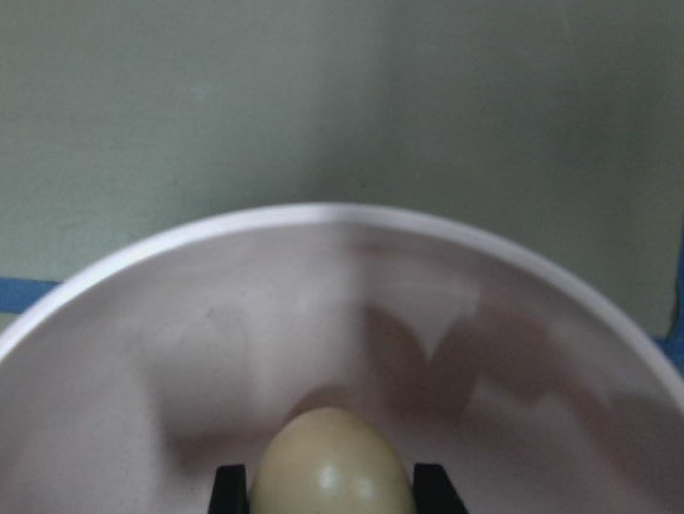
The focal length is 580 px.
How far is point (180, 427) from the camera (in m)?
0.157
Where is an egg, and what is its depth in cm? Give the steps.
Pixel: (331, 501)
Opposite edges: (249, 500), (412, 500)
Apparent size = 412 - 249 = 163 px
True size ≈ 3.9 cm
Depth = focal length × true size / apparent size = 580 × 3.9 / 163 = 13.9 cm
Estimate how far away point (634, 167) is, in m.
0.162
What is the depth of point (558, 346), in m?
0.113
